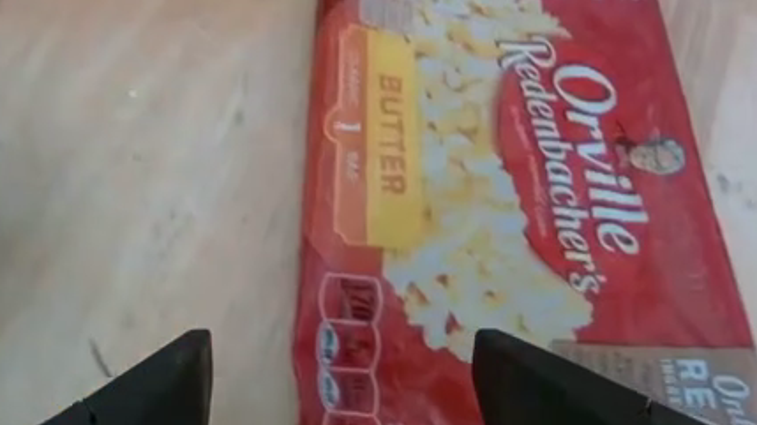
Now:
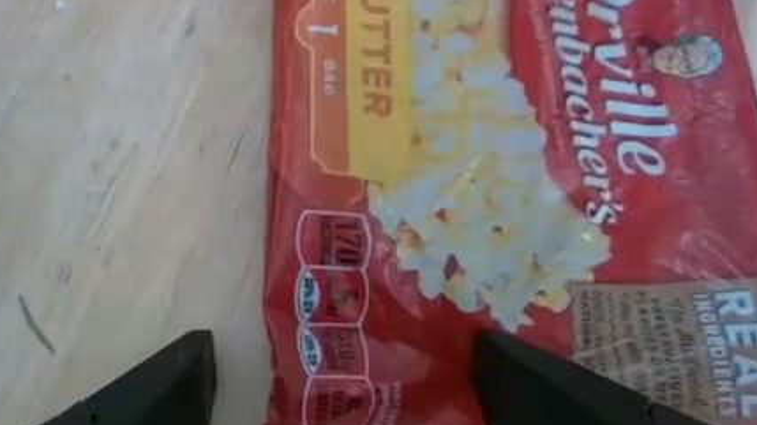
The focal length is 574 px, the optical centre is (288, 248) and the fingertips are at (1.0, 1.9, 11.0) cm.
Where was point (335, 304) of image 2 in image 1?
[351, 353]
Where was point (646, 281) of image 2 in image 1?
[622, 343]
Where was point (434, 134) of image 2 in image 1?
[443, 209]
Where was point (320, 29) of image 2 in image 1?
[345, 126]
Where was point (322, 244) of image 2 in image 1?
[340, 301]
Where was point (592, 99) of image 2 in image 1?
[576, 187]
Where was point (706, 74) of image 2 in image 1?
[673, 172]
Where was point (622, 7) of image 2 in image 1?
[601, 114]
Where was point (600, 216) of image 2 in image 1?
[584, 284]
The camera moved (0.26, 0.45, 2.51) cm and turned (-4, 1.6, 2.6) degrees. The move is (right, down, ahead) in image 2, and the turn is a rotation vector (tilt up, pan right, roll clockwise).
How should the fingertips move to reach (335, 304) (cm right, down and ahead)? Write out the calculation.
Same point in image 1: (351, 353)
Lens distortion: small
With the camera's turn undone = (351, 353) rotated by (4, -1.6, -2.6) degrees = (338, 309)
Shift in y = 309 - 304 = 5 px, too small to triangulate
Estimated depth ~ 10.7 cm
Right of the camera = (x - centre x) * depth / focal length = (335 - 288) * 10.7 / 574 = 0.9 cm
Down from the camera = (y - centre y) * depth / focal length = (304 - 248) * 10.7 / 574 = 1.0 cm
From the fingertips = (right, down, depth) - fingertips = (0.9, 1.0, 10.7) - (1.0, 1.9, 11.0) = (-0.1, -0.9, -0.3) cm
Between the fingers? yes
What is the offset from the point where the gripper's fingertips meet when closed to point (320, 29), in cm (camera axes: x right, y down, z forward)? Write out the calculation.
Same point in image 1: (345, 126)
Lens distortion: small
With the camera's turn undone = (345, 126) rotated by (4, -1.6, -2.6) degrees = (323, 82)
Shift in y = 82 - 29 = 53 px
Pixels from centre = 82 - 248 = -166 px
Depth = (focal length * move down - pixels from centre * move ahead) / shift = (574 * 0.45 - (-166) * 2.51) / 53 = (258.3 - (-416.66)) / 53 = 674.96 / 53 = 12.7 cm
Right of the camera = (x - centre x) * depth / focal length = (320 - 288) * 12.7 / 574 = 0.7 cm
Down from the camera = (y - centre y) * depth / focal length = (29 - 248) * 12.7 / 574 = -4.8 cm
From the fingertips = (right, down, depth) - fingertips = (0.7, -4.8, 12.7) - (1.0, 1.9, 11.0) = (-0.3, -6.7, 1.7) cm
Between the fingers? no
